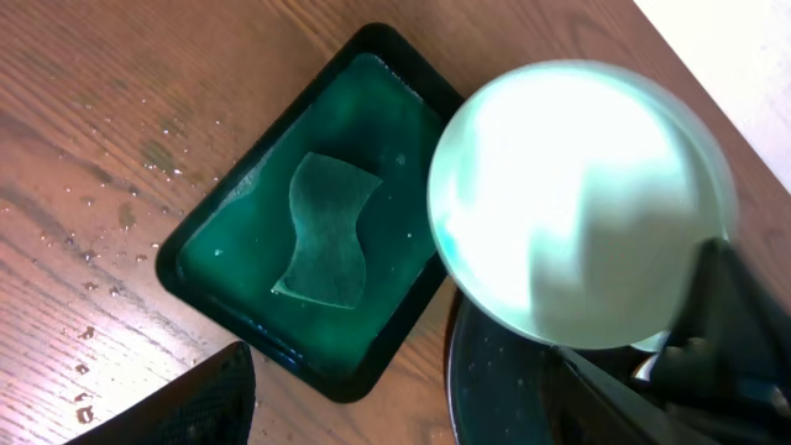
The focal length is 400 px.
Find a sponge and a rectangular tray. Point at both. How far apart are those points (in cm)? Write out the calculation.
Sponge: pixel (330, 189), depth ≈ 32.9 cm
Rectangular tray: pixel (224, 257), depth ≈ 31.4 cm
Offset in the image plane ≈ 9.8 cm
Depth offset = 32.9 − 31.4 = 1.5 cm
Distance = √(offset in the image plane² + depth offset²) = √(9.8² + 1.5²) = 9.9 cm
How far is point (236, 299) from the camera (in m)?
0.315
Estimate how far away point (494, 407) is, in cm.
39.6
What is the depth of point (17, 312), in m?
0.268
